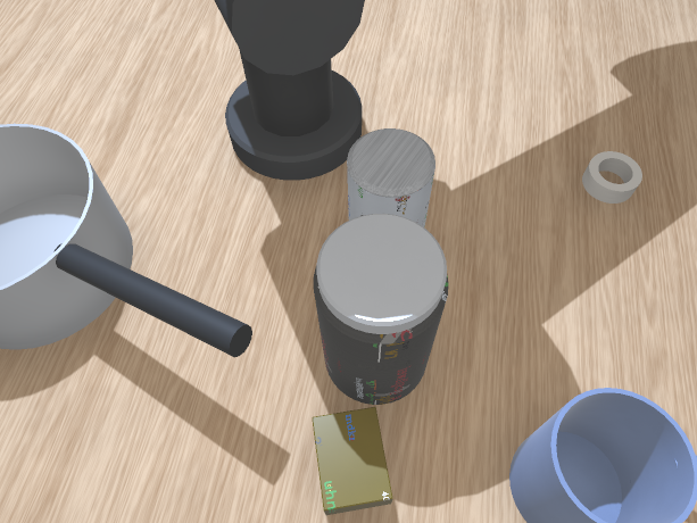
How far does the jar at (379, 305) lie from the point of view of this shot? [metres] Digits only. 0.312
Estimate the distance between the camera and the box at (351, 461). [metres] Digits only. 0.386
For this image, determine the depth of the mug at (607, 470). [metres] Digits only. 0.404
